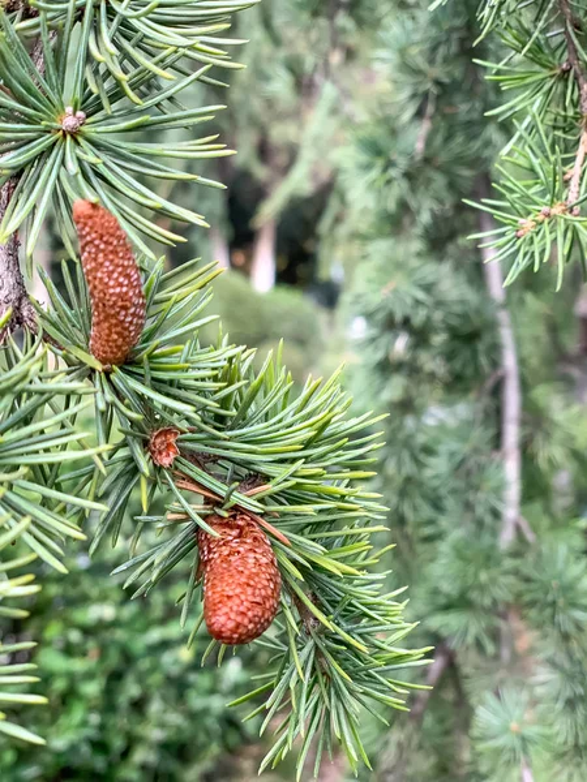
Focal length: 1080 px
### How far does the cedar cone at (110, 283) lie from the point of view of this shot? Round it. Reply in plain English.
The camera is 11 in from the cedar cone at (110, 283).

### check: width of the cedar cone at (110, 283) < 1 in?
Yes

